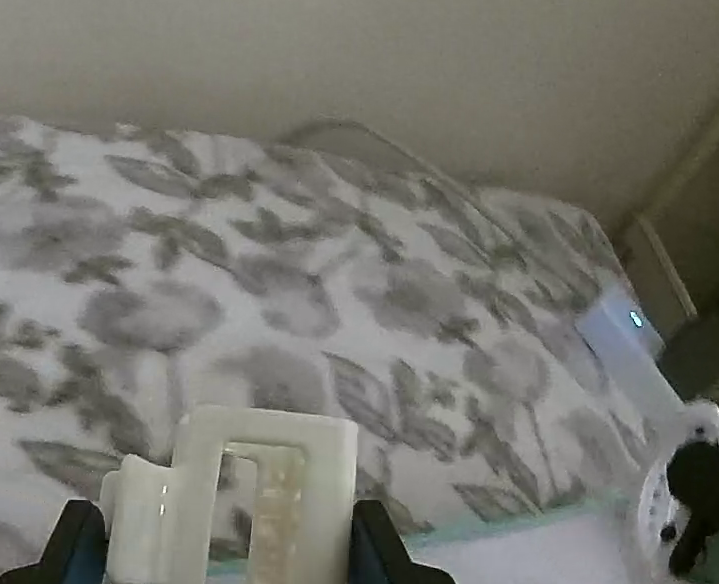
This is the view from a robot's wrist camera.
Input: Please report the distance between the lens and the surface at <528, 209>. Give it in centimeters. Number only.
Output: 51.3
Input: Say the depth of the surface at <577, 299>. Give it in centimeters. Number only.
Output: 46.4
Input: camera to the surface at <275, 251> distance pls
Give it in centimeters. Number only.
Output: 36.1
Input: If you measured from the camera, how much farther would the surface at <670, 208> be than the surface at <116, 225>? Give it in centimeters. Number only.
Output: 26.1
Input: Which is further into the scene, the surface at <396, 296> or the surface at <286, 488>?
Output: surface at <396, 296>
